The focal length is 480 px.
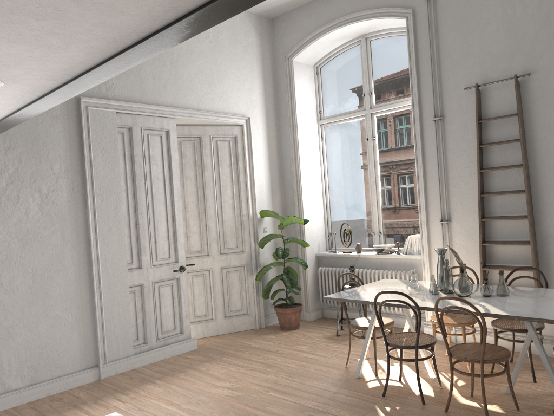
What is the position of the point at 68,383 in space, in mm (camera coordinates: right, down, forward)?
(-2056, 1689, 4742)

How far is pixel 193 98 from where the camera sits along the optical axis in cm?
601

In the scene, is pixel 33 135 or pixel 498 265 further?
pixel 498 265

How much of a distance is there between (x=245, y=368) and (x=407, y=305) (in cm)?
197

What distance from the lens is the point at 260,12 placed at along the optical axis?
683cm

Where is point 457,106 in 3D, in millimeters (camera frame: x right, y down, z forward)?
(1974, -1152, 5234)

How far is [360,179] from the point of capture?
22.2 ft

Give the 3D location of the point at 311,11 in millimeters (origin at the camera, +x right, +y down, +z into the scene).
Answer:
(470, -2742, 6568)

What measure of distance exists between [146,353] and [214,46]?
12.8ft

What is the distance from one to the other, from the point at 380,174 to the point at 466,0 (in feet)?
7.66

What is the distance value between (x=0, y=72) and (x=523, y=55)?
4559 millimetres

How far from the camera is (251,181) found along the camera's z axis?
21.8 ft

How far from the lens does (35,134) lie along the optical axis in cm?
464

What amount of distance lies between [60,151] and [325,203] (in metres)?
3.77

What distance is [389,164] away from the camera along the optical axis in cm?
644

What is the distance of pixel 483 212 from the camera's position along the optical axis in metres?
5.07

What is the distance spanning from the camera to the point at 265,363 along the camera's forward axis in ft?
16.8

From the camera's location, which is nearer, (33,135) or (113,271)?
(33,135)

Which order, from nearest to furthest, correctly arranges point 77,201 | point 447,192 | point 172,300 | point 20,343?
point 20,343 → point 77,201 → point 447,192 → point 172,300

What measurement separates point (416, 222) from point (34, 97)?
184 inches

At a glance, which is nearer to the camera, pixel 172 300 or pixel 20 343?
pixel 20 343

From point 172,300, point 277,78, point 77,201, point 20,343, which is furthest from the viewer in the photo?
point 277,78

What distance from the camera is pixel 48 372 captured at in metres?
4.63
